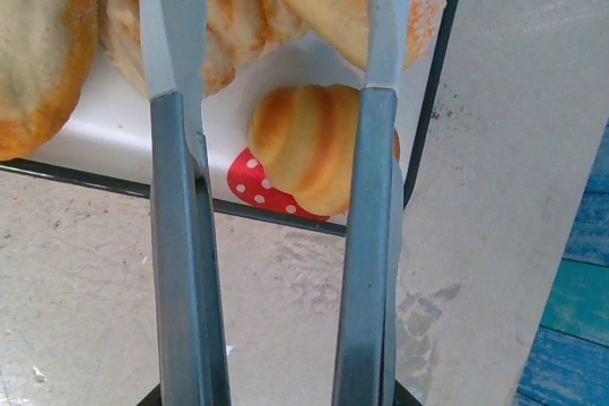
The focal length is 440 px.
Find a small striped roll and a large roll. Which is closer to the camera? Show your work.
Small striped roll: at (316, 146), depth: about 21.6 cm
Large roll: at (0, 55), depth: about 13.6 cm
Depths: 13.6 < 21.6
Closer: large roll
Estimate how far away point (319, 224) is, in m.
0.261
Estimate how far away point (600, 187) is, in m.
0.487
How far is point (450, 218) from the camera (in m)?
0.344
